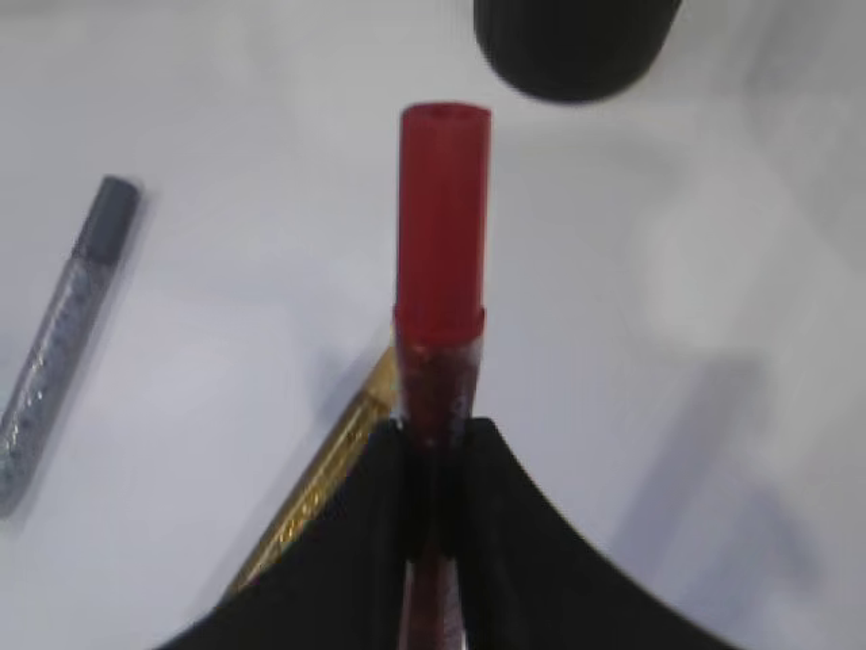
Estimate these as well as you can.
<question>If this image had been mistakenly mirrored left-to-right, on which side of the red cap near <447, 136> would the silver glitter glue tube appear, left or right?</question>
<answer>right</answer>
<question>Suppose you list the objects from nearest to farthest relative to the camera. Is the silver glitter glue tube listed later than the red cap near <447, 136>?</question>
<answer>yes</answer>
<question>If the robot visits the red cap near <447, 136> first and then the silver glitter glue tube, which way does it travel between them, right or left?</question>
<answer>left</answer>
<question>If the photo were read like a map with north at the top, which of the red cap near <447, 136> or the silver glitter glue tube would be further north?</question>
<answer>the red cap</answer>
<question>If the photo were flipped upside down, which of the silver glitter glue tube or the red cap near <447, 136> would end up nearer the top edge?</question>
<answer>the silver glitter glue tube</answer>
